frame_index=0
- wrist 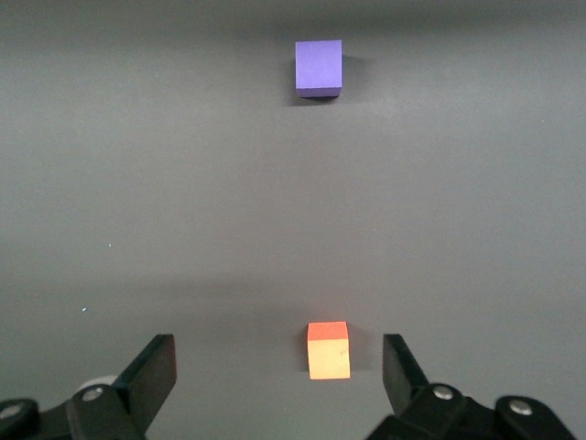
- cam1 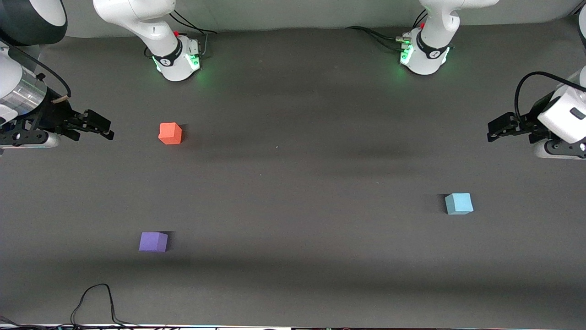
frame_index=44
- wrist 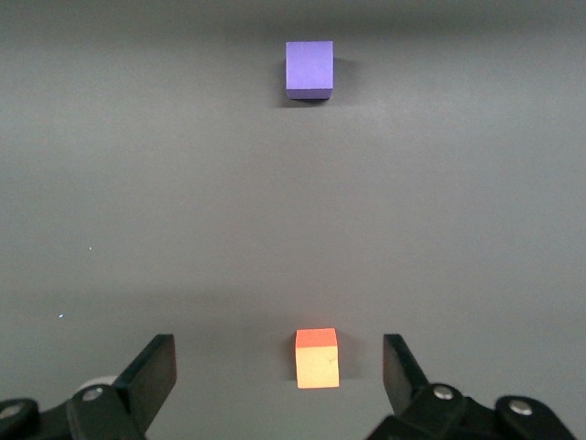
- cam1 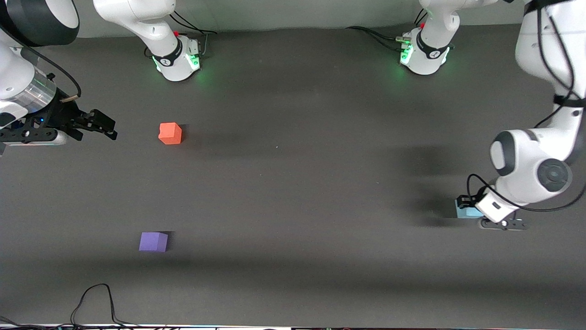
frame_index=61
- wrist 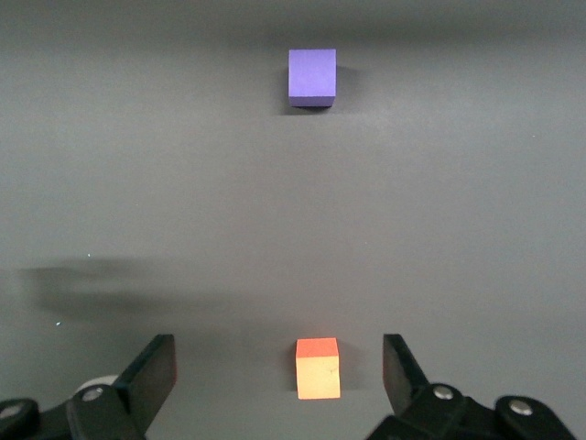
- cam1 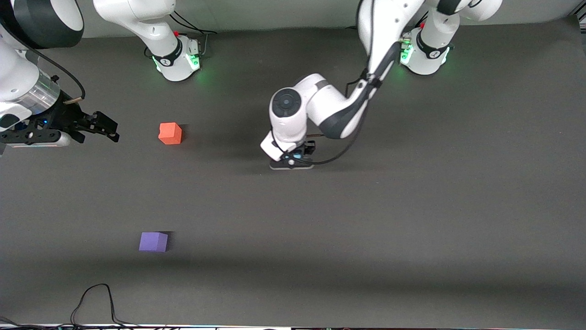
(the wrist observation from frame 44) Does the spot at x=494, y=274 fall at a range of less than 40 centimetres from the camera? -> nope
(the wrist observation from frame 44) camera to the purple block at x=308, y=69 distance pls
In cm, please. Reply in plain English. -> Seen from the camera, the purple block at x=308, y=69 lies at a depth of 46.4 centimetres.
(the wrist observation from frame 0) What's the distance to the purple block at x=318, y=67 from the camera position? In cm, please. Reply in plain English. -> From where the picture was taken, the purple block at x=318, y=67 is about 47.0 centimetres away.
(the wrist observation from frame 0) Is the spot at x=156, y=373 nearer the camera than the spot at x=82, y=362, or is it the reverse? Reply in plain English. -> Of the spot at x=156, y=373 and the spot at x=82, y=362, the lower depth value goes to the spot at x=156, y=373.
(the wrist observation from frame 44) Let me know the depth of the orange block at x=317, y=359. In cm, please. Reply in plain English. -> The z-distance from the camera to the orange block at x=317, y=359 is 51.3 centimetres.
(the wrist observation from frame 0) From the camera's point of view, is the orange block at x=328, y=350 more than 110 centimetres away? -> nope
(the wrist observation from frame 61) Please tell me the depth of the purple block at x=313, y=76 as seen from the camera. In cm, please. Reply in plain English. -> The purple block at x=313, y=76 appears at a camera distance of 46.3 centimetres.
